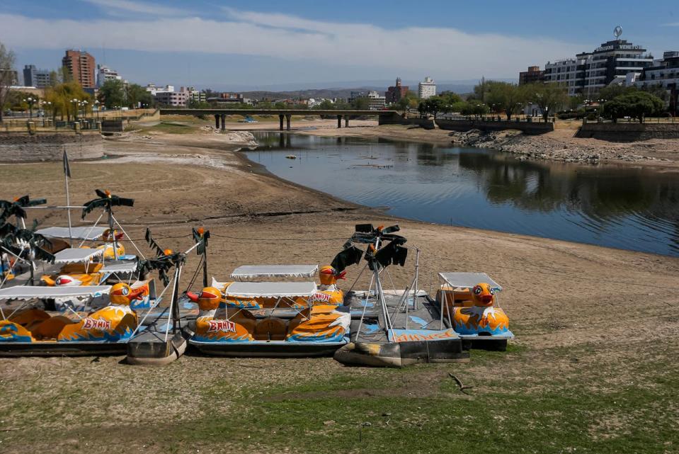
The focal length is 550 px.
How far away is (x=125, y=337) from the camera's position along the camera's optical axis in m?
13.0

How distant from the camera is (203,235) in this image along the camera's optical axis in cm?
1486

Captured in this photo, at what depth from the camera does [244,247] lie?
23.4m

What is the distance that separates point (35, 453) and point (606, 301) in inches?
624

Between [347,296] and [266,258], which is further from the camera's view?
[266,258]

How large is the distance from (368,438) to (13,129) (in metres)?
53.0

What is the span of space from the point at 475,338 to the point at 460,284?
1.64 metres

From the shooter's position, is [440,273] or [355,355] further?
[440,273]

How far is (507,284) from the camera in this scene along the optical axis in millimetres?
19112

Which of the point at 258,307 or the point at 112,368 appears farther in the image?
the point at 258,307

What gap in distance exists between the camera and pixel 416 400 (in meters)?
10.7

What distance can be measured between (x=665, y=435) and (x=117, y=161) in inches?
1856

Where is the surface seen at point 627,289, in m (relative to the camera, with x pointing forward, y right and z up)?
(18.88, 9.89, -2.14)

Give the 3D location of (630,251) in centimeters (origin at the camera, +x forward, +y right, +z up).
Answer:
(2641, 1398, -119)

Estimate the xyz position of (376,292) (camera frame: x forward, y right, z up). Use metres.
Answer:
(15.76, 1.06, -1.89)

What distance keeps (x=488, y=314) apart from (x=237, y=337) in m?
6.06

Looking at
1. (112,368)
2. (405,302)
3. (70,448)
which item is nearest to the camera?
(70,448)

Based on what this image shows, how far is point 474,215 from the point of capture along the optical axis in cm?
3701

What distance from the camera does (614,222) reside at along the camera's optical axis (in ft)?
113

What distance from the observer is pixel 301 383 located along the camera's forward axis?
1143 centimetres

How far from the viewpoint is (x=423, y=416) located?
994 centimetres

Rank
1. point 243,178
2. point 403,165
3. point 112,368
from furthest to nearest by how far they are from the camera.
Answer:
point 403,165 → point 243,178 → point 112,368

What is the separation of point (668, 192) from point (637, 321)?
1443 inches
